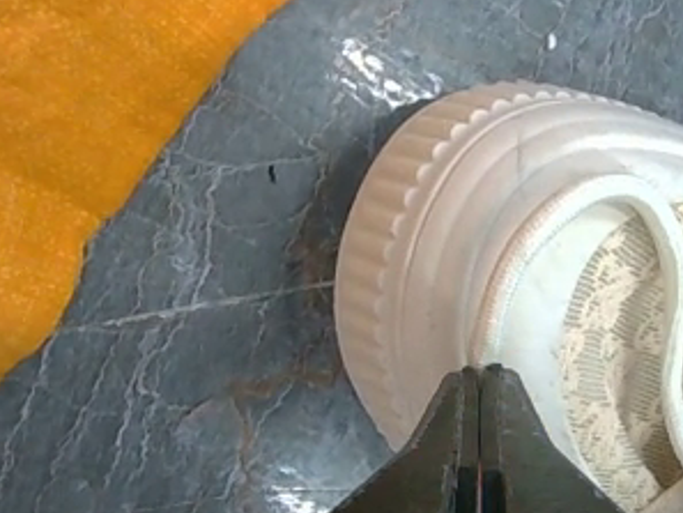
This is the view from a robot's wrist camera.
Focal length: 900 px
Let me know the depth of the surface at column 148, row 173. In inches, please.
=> about 7.4 in
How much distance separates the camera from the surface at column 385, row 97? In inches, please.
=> about 7.7 in
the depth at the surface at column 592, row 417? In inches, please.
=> about 6.2 in
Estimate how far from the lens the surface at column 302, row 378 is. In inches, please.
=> about 7.8 in
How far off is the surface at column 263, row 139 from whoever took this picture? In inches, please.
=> about 7.5 in
